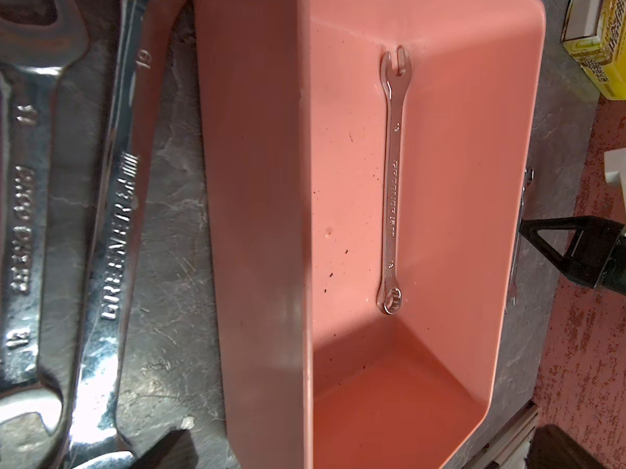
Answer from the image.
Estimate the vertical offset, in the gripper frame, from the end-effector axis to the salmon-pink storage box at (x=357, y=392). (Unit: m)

0.114 m down

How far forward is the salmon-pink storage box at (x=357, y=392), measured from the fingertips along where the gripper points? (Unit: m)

approx. 0.117 m

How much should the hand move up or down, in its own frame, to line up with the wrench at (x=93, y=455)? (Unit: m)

0.049 m down

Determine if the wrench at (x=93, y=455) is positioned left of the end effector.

yes

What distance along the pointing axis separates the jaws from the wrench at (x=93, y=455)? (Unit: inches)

approx. 1.2 in

